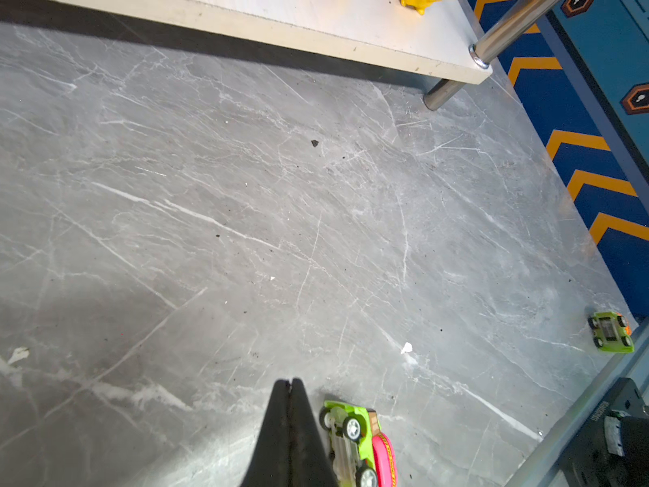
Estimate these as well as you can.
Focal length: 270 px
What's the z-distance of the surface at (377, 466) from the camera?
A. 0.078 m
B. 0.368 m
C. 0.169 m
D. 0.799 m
C
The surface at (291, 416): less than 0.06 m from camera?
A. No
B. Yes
A
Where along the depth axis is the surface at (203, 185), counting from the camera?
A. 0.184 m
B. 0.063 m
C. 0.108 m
A
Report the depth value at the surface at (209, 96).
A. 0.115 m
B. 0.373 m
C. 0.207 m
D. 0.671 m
C
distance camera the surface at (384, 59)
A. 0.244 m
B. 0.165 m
A
